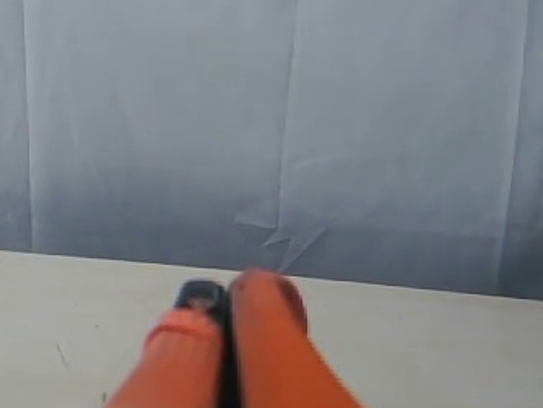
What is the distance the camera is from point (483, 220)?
31.38 inches

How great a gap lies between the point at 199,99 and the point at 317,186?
5.67 inches

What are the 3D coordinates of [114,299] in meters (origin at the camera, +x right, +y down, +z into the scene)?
(-0.132, 0.080, 0.680)

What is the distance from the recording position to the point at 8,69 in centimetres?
72.8

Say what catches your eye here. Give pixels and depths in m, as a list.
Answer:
- white curtain (205,10): 0.700 m

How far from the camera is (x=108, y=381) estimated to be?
0.59 m

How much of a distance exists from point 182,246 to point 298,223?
0.392 ft

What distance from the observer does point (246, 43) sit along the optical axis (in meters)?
0.71

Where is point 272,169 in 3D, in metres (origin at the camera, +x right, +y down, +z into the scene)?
(0.001, -0.033, 0.775)

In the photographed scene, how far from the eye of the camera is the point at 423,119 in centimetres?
74.9

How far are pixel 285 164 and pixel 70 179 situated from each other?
0.21 metres

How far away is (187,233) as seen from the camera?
0.81m

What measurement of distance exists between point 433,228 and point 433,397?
0.22 m

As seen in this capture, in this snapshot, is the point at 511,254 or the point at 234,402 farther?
the point at 511,254

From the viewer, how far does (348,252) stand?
81.6cm

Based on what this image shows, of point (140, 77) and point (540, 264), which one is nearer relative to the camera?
point (140, 77)

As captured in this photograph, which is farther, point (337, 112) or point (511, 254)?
point (511, 254)

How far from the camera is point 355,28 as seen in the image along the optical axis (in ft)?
2.32
